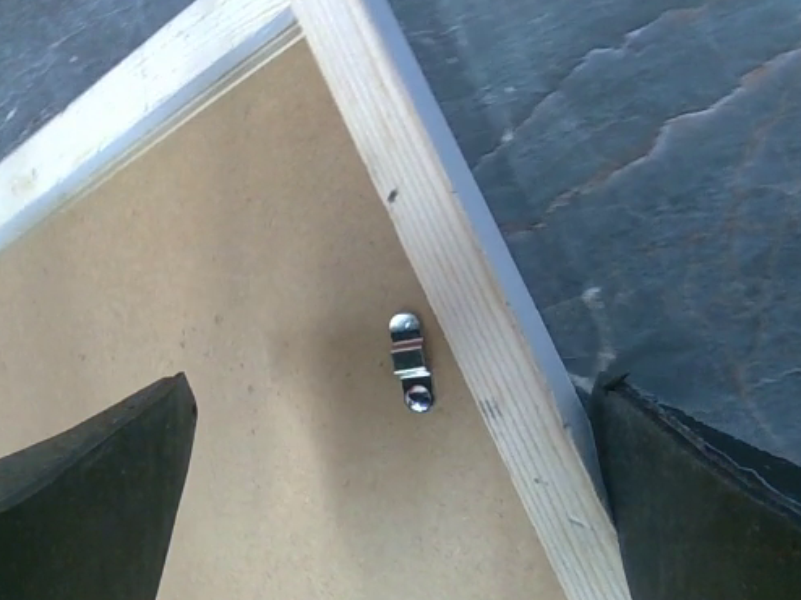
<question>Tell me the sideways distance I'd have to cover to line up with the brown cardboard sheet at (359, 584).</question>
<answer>0.8 centimetres to the left</answer>
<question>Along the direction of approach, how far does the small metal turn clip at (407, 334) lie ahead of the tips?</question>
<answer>1.6 centimetres</answer>
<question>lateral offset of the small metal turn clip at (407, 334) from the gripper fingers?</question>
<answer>0.4 centimetres to the right</answer>
